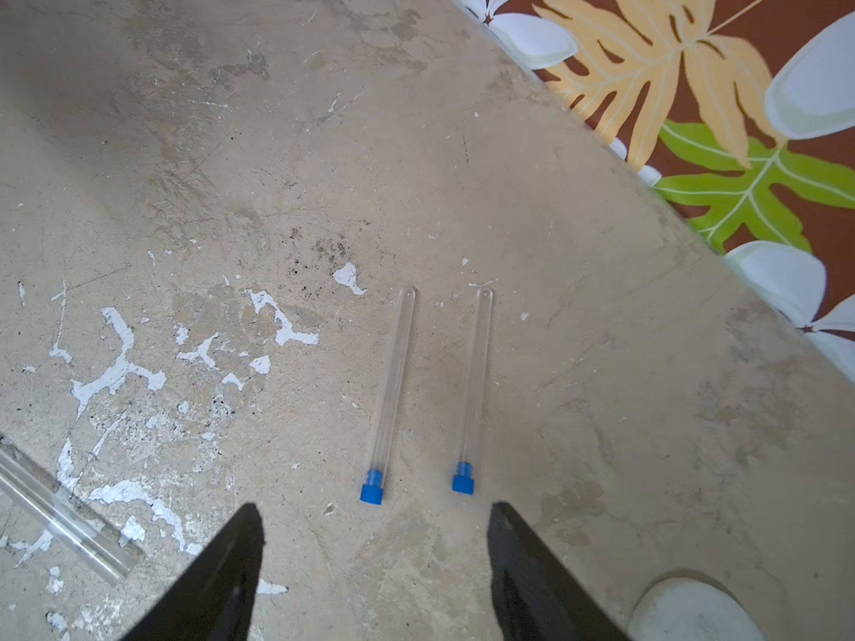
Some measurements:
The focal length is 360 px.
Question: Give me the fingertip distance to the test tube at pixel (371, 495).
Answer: Close to 17.4 centimeters.

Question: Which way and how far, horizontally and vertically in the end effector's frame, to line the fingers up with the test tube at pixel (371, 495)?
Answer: To line the gripper up with the test tube at pixel (371, 495) in its own frame, it should move 0.4 centimeters to the left and 13.1 centimeters down.

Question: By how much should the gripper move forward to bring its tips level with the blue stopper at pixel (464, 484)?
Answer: Estimated 12.6 centimeters.

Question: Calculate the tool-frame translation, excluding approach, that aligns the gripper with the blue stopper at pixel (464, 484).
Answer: Go 6.5 centimeters to the right and 13.3 centimeters down.

